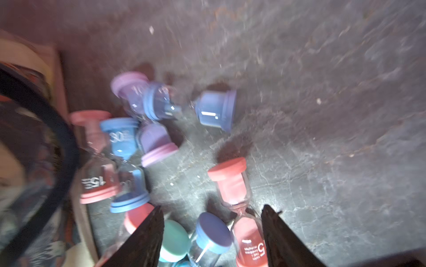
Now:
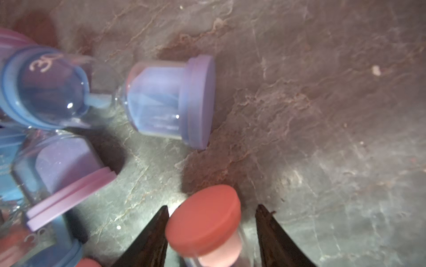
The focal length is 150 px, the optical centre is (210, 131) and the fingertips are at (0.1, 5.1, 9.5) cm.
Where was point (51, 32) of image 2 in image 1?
[152, 73]
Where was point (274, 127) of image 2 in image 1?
[266, 128]
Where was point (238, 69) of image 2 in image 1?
[248, 97]
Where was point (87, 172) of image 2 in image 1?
[166, 142]
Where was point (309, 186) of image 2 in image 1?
[286, 162]
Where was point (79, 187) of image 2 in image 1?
[163, 149]
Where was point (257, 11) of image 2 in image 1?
[258, 70]
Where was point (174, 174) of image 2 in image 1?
[208, 152]
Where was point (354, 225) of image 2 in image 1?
[313, 188]
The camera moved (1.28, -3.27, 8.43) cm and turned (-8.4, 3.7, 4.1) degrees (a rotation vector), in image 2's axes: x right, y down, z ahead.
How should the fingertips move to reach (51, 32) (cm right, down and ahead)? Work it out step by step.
Match in image 1: (152, 73)
Lens distortion: small
With the camera's turn undone = (152, 73) rotated by (8.4, -3.7, -4.1) degrees = (131, 49)
Shift in x = 131 - 51 = 80 px
Pixels from centre = 131 - 210 = -79 px
Depth = (focal length * move right - pixels from centre * move ahead) / shift = (150 * 1.28 - (-79) * 8.43) / 80 = (192 - (-665.97)) / 80 = 857.97 / 80 = 10.7 cm
Right of the camera ≈ -11.4 cm
Down from the camera ≈ -6.6 cm
Offset = (right, down, depth) - fingertips = (-11.4, -6.6, 10.7) - (0.1, 5.1, 9.5) = (-11.5, -11.7, 1.2) cm
Between the fingers? no
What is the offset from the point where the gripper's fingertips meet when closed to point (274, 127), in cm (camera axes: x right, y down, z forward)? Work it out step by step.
Match in image 1: (266, 128)
Lens distortion: small
With the camera's turn undone = (266, 128) rotated by (8.4, -3.7, -4.1) degrees = (255, 102)
Shift in y = 102 - 127 = -25 px
Pixels from centre = 102 - 131 = -29 px
Depth = (focal length * move down - pixels from centre * move ahead) / shift = (150 * (-3.27) - (-29) * 8.43) / (-25) = (-490.5 - (-244.47)) / (-25) = -246.03 / (-25) = 9.8 cm
Right of the camera = (x - centre x) * depth / focal length = (274 - 210) * 9.8 / 150 = 4.2 cm
Down from the camera = (y - centre y) * depth / focal length = (127 - 131) * 9.8 / 150 = -0.3 cm
Offset = (right, down, depth) - fingertips = (4.2, -0.3, 9.8) - (0.1, 5.1, 9.5) = (4.1, -5.4, 0.3) cm
Between the fingers? no
